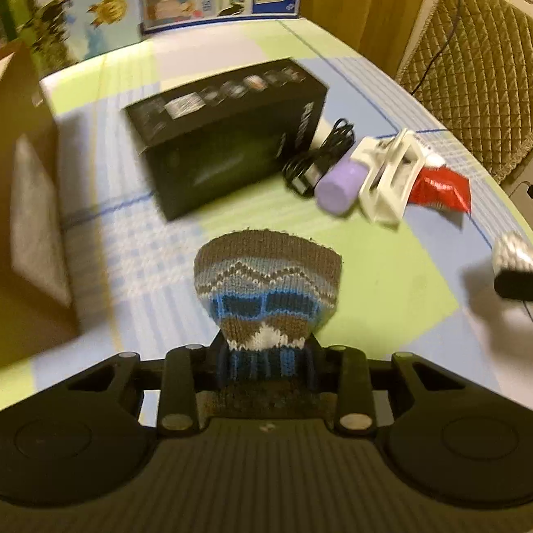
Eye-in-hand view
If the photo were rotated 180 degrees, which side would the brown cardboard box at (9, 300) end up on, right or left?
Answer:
right
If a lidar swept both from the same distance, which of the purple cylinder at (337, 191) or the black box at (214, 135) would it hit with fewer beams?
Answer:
the purple cylinder
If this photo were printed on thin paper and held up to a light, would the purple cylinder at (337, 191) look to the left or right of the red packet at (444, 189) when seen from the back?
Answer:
right
